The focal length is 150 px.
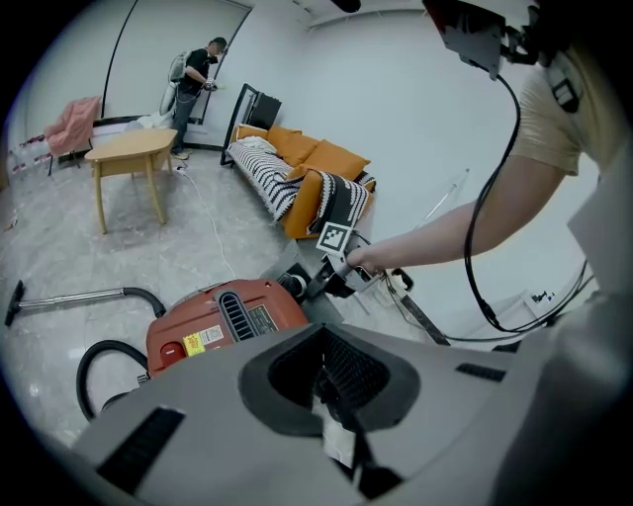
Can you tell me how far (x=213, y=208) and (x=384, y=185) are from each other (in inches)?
53.40

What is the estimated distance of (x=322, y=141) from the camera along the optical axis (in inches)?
45.66

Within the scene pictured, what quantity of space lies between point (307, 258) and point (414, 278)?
33.93 inches

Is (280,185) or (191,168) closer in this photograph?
(280,185)

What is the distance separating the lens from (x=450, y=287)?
34.66 inches

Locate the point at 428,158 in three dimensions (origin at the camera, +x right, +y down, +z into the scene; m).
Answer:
(0.786, -0.672, 0.828)

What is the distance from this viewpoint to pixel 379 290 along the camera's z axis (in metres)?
1.020

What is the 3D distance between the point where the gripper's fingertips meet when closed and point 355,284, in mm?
203

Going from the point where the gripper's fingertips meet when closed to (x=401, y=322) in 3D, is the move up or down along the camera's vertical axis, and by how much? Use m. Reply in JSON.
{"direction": "down", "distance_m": 0.479}

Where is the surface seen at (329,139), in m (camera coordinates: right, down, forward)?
(0.113, -1.179, 1.353)

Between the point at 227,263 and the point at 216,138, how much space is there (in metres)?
2.590

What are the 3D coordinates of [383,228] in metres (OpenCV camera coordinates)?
(0.529, -0.193, 1.173)

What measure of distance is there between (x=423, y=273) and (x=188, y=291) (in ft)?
4.806

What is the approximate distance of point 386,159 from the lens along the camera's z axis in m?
1.039

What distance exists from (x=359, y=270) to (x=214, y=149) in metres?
3.089

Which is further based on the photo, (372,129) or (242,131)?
(242,131)

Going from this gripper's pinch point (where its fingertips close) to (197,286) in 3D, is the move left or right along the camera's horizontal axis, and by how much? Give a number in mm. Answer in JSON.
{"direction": "left", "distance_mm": 566}

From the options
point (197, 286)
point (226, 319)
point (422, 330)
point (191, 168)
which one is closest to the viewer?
point (226, 319)

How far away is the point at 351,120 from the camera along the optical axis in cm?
114.2

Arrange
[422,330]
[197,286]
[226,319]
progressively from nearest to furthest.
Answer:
[226,319] < [197,286] < [422,330]

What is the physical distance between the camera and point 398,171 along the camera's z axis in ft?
3.283

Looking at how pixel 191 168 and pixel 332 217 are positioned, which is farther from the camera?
pixel 191 168

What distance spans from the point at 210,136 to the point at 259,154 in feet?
5.531

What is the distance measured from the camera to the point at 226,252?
77.9 centimetres

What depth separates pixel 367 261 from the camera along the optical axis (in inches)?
12.01

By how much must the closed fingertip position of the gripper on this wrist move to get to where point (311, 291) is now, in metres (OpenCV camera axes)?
(-0.027, 0.041, 0.243)

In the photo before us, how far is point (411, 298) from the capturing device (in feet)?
3.600
